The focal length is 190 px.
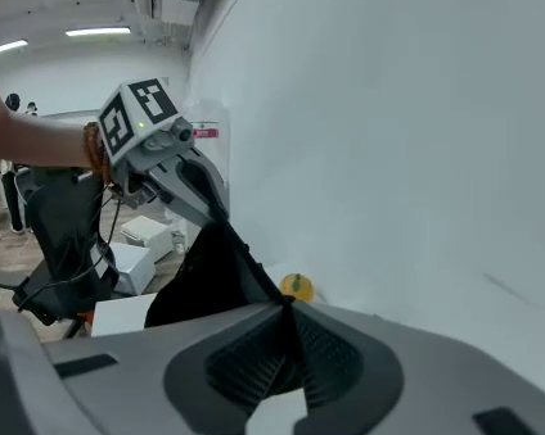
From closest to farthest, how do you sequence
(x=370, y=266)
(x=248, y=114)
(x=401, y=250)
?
(x=401, y=250) < (x=370, y=266) < (x=248, y=114)

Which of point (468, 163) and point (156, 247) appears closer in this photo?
point (468, 163)

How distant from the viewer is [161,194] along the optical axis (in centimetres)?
20.3

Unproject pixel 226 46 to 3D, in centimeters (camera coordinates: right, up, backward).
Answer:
(-38.3, 130.6, -115.9)

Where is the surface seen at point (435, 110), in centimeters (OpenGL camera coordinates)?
(26.4, 17.1, -22.4)

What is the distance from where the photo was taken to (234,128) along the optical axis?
1089 millimetres

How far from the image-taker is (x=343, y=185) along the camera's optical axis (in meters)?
0.431

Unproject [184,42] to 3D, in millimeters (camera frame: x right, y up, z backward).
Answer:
(-2144, 3962, -3275)

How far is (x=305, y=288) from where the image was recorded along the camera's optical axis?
0.493 metres

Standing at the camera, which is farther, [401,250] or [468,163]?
[401,250]

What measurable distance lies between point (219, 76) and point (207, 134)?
0.712 m

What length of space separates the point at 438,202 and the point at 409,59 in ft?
0.876

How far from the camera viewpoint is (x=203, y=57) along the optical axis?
1.962m

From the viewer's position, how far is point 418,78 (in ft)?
0.761

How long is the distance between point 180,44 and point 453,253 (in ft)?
18.473

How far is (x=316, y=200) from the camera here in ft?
1.720

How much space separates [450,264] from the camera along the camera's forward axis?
239 mm

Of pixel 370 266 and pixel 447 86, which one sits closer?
pixel 447 86

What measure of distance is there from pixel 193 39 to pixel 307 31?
13.986ft

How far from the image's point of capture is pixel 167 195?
202 mm

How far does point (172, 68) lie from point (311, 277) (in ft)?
17.246

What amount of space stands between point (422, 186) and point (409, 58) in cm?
24.3

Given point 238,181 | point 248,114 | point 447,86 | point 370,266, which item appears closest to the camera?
point 447,86
